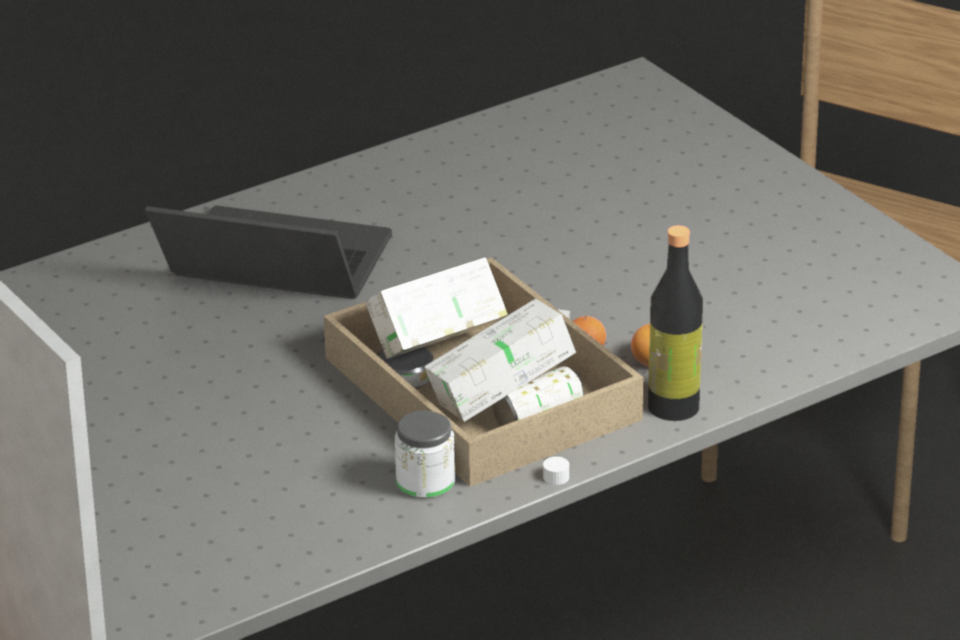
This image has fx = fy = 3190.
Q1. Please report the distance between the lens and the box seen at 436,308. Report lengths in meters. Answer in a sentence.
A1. Its depth is about 4.71 m.

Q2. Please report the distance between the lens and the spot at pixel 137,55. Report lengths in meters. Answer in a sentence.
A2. Its depth is about 7.31 m.

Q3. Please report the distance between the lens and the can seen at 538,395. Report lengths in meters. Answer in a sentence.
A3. Its depth is about 4.60 m.

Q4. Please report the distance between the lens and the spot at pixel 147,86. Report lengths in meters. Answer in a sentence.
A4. Its depth is about 7.18 m.

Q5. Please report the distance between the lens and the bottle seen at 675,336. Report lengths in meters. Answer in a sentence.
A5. Its depth is about 4.57 m.

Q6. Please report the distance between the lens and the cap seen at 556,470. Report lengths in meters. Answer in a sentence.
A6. Its depth is about 4.51 m.

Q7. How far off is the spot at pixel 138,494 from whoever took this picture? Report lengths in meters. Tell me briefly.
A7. 4.51 m.

